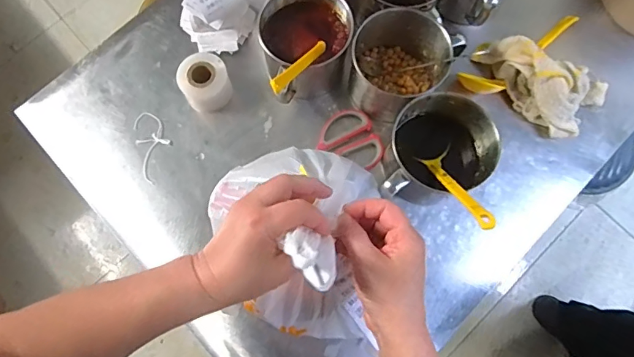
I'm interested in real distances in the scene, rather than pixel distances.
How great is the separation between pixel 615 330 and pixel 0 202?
1655 millimetres

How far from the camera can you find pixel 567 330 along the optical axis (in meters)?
1.232

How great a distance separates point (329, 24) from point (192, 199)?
28.1 cm

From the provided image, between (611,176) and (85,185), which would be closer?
(85,185)

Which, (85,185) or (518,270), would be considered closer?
(85,185)

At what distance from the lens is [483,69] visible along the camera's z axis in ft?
2.053

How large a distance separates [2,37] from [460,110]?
1.552 meters

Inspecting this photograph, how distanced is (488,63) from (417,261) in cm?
35.2

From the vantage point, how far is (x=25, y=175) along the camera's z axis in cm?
136.7

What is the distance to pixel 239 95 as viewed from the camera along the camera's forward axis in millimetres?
611

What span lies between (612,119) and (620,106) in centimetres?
2.2

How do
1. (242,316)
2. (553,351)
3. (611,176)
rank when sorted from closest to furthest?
(242,316) → (611,176) → (553,351)

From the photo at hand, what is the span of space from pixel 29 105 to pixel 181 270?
0.402 meters

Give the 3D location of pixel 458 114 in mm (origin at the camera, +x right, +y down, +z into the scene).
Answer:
(160, -74, 526)

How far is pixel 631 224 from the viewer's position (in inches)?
53.12

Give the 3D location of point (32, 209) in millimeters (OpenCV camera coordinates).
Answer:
(-864, 92, 1369)

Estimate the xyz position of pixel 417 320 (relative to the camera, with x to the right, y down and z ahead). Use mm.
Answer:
(76, 107, 369)

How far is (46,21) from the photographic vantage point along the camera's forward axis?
145.3cm

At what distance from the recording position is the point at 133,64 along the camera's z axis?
61.8 cm

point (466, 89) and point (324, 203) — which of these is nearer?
point (324, 203)

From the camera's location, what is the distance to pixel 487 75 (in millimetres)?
624

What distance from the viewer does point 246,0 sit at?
610 millimetres

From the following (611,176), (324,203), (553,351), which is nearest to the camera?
(324,203)
